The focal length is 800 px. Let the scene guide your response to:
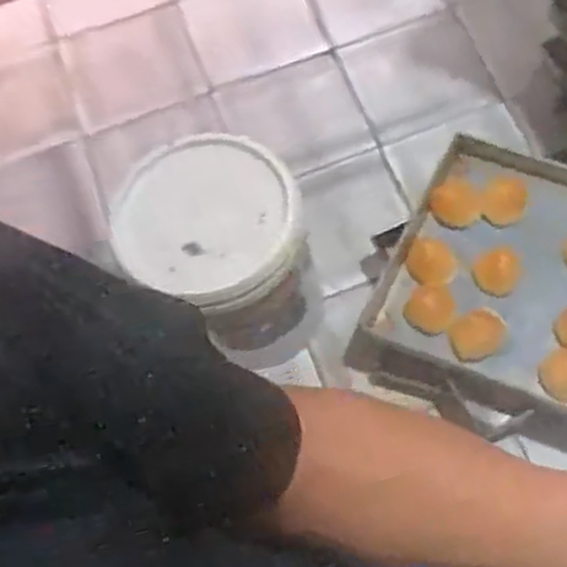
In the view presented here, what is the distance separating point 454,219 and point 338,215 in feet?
0.919

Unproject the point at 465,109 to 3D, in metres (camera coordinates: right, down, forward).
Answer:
(0.419, -0.398, 1.822)

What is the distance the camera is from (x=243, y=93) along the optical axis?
1950 millimetres

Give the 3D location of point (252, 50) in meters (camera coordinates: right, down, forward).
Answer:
(-0.066, -0.589, 2.147)

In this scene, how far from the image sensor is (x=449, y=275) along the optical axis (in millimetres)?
1451

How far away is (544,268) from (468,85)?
56.9 cm

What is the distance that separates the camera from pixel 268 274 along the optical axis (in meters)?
1.338

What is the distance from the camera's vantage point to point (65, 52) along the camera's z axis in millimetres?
2197

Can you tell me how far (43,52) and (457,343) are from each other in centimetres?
136.8

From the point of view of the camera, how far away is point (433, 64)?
6.291ft

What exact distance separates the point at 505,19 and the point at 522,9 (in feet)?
0.153

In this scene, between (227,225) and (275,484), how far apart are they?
986 millimetres

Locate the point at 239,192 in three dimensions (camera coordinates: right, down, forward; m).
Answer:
(-0.064, -0.147, 1.364)

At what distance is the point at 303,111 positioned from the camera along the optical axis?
1.921m

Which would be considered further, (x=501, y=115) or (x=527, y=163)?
(x=501, y=115)

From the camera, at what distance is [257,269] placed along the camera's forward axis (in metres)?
1.333

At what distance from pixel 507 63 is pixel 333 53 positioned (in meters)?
0.430

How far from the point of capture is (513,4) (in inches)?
72.77

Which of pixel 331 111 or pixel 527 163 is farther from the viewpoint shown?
pixel 331 111

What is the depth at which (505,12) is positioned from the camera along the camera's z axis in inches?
73.13
